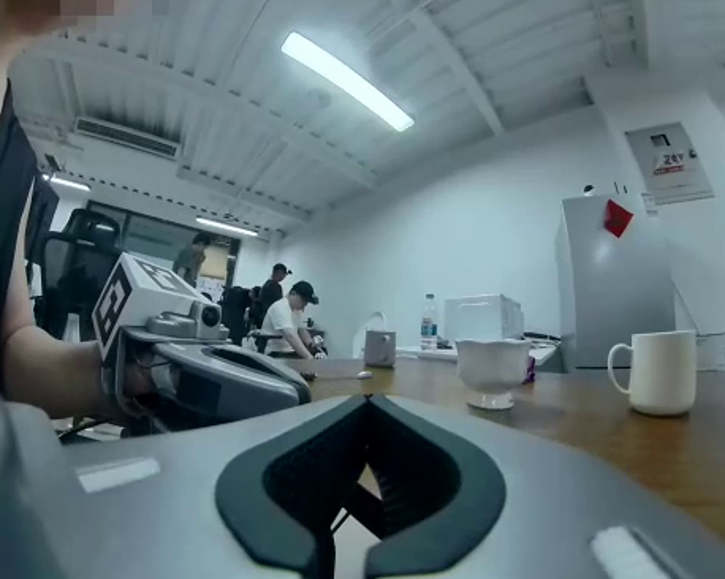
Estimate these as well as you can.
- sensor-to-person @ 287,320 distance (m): 1.93
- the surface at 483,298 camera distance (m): 1.02
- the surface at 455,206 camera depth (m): 2.20
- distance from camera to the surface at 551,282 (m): 1.45
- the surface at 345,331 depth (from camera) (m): 3.07
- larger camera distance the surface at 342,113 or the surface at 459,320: surface at 342,113
